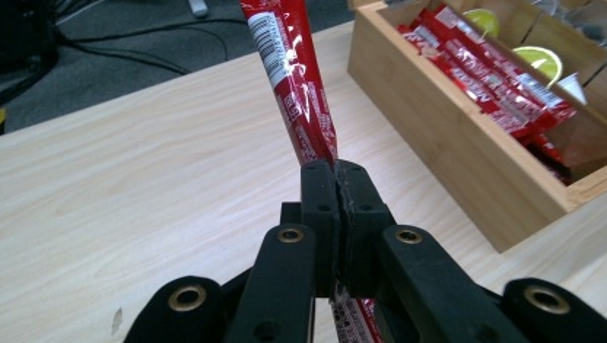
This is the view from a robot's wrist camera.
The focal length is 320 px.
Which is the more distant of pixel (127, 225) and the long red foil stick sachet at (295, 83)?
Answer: Pixel (127, 225).
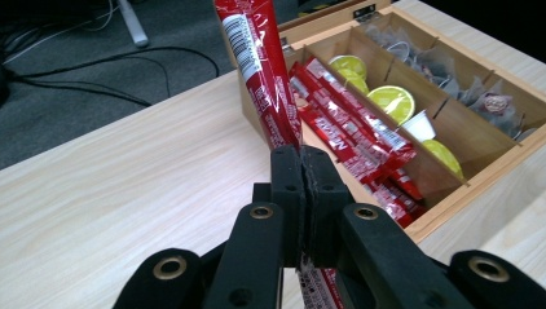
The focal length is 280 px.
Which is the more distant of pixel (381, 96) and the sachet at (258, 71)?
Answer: Pixel (381, 96).
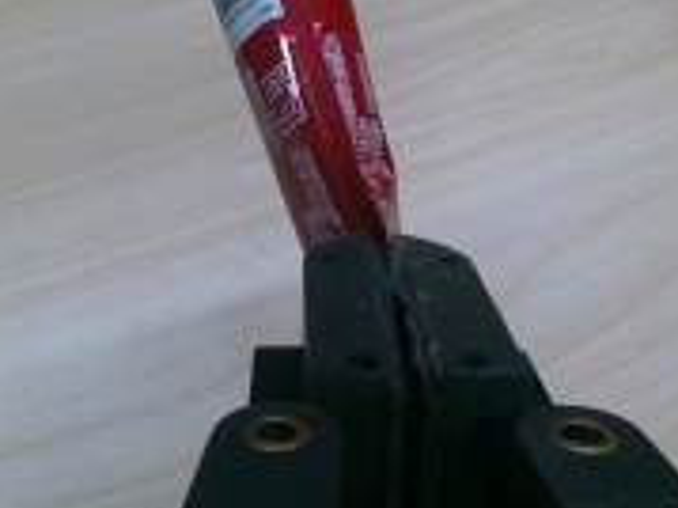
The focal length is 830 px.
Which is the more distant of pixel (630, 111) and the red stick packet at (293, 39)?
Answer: Pixel (630, 111).
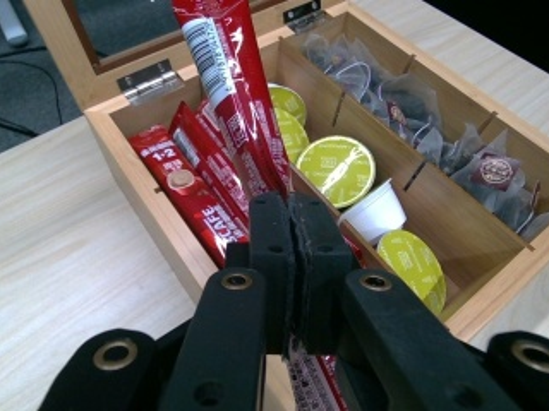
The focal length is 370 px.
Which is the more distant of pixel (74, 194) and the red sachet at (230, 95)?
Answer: Pixel (74, 194).
